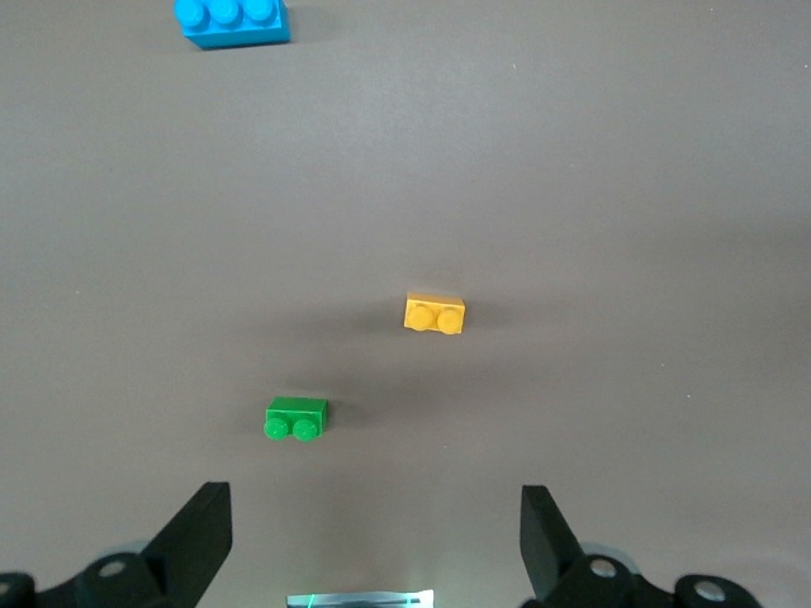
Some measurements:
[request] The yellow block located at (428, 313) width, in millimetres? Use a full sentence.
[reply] The yellow block located at (428, 313) measures 35 millimetres across.
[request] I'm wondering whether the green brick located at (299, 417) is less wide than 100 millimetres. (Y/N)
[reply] Y
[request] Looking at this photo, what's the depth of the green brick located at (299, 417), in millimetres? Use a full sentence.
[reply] The estimated depth of the green brick located at (299, 417) from the camera is 548 millimetres.
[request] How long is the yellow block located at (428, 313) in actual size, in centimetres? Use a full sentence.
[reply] The overall length of the yellow block located at (428, 313) works out to 5.9 centimetres.
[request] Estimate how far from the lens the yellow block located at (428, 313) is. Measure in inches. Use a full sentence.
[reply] Seen from the camera, the yellow block located at (428, 313) lies at a depth of 20.2 inches.
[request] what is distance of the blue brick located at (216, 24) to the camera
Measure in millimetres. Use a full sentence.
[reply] The range from the camera to the blue brick located at (216, 24) is 459 millimetres.
